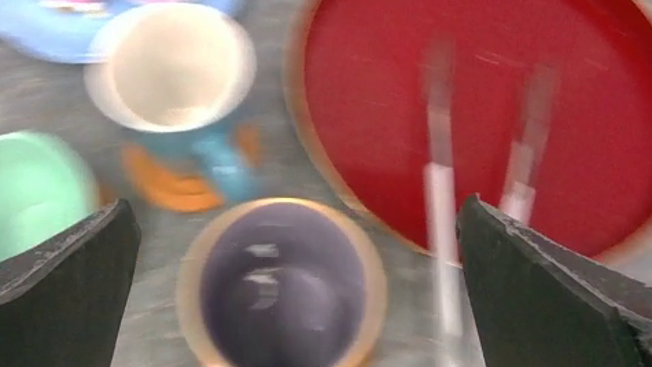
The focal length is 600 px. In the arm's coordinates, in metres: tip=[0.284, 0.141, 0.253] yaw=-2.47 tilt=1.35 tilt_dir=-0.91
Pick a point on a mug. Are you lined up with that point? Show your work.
Mug: at (283, 276)
Spot straight below the gripper: (282, 331)
Offset right in the image ≈ 0.000 m
Offset up in the image ≈ 0.027 m
Image right, in the arm's axes = (cos(yaw), sin(yaw)) = (cos(-2.47), sin(-2.47)) = (-0.783, -0.622)
Image up, in the arm's axes = (-sin(yaw), cos(yaw)) = (0.622, -0.783)
Move = offset right * image right + offset up * image up = 0.000 * (-0.783, -0.622) + 0.027 * (0.622, -0.783) = (0.017, -0.021) m
New position = tip + move = (0.284, 0.141) + (0.017, -0.021) = (0.301, 0.120) m
Length of the move = sqrt(0.017^2 + (-0.021)^2) = 0.027 m
Lined up (within 0.02 m)? 0.027 >= 0.02, so no
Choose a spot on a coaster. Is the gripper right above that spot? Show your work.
Coaster: at (179, 193)
Spot straight below the gripper: (282, 331)
Offset right in the image ≈ -0.070 m
Offset up in the image ≈ 0.099 m
Image right, in the arm's axes = (cos(yaw), sin(yaw)) = (cos(-2.47), sin(-2.47)) = (-0.783, -0.622)
Image up, in the arm's axes = (-sin(yaw), cos(yaw)) = (0.622, -0.783)
Move = offset right * image right + offset up * image up = -0.070 * (-0.783, -0.622) + 0.099 * (0.622, -0.783) = (0.116, -0.034) m
New position = tip + move = (0.284, 0.141) + (0.116, -0.034) = (0.400, 0.107) m
Length of the move = sqrt(0.116^2 + (-0.034)^2) = 0.121 m
Lined up (within 0.02 m)? 0.121 >= 0.02, so no
